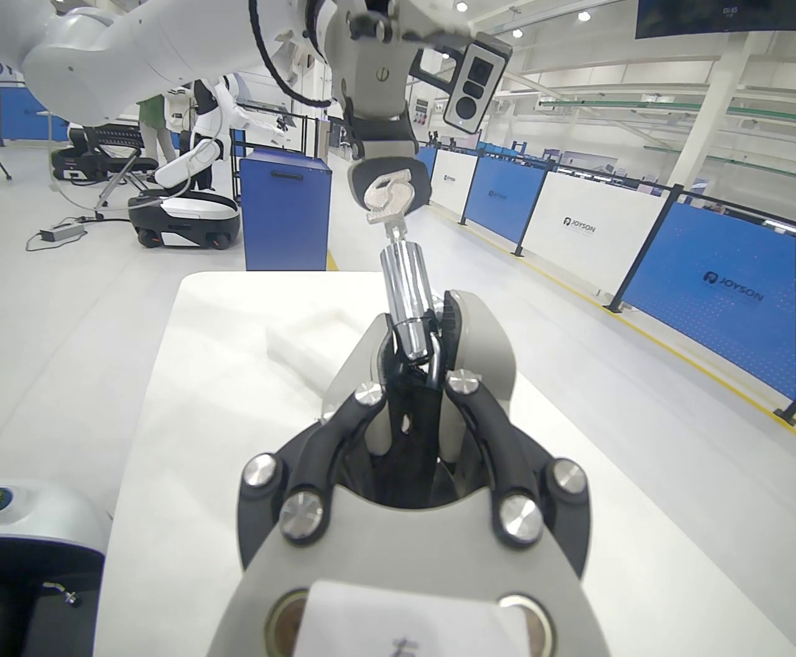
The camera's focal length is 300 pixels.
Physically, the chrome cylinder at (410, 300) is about 4.9 centimeters in length.
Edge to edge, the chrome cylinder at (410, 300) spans 1.6 centimeters.
